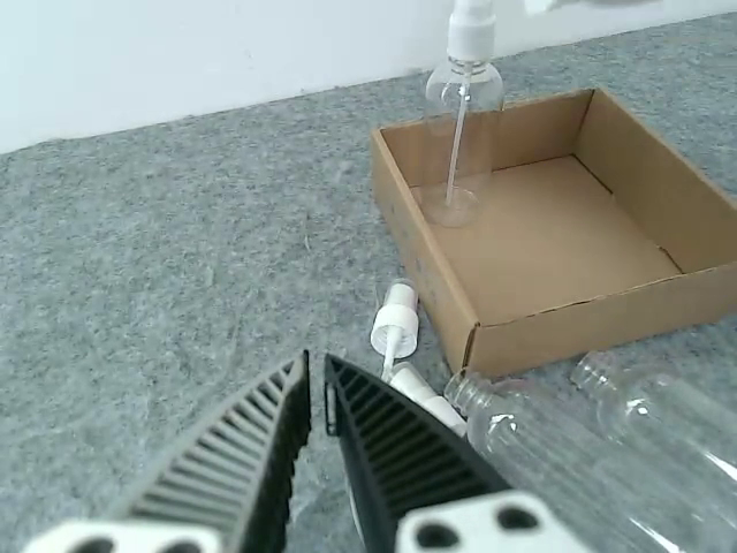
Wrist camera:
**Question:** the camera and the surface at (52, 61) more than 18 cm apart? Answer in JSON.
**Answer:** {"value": true}

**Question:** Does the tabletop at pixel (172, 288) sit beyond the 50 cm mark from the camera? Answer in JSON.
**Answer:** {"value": false}

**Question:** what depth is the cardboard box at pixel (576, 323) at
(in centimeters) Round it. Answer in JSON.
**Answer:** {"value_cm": 26}

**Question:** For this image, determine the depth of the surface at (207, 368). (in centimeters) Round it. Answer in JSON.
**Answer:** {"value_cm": 30}

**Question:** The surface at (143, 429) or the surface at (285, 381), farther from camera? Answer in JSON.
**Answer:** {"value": "surface at (143, 429)"}

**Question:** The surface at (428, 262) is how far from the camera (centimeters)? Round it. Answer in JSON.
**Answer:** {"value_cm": 29}

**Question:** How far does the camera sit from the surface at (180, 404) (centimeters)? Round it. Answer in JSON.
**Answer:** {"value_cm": 29}

